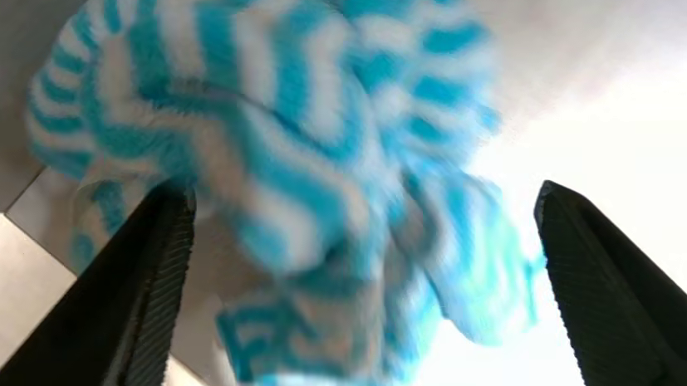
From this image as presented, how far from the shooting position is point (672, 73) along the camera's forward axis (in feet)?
1.05

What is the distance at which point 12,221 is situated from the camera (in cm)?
27.2

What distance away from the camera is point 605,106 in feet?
1.03

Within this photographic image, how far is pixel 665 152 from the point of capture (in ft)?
1.04

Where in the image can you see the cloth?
[283,116]

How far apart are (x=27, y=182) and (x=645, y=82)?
0.35 metres

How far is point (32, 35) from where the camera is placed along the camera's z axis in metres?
0.20

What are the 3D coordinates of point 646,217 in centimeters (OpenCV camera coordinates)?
(17.2, 1.4, 31.3)

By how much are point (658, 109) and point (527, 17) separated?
0.09 metres

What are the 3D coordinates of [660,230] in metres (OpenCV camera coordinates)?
(0.180, 0.022, 0.314)

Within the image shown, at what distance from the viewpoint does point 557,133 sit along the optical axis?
309 millimetres

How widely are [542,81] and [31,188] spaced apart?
282 millimetres

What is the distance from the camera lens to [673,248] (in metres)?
0.31

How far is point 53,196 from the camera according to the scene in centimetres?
27.4
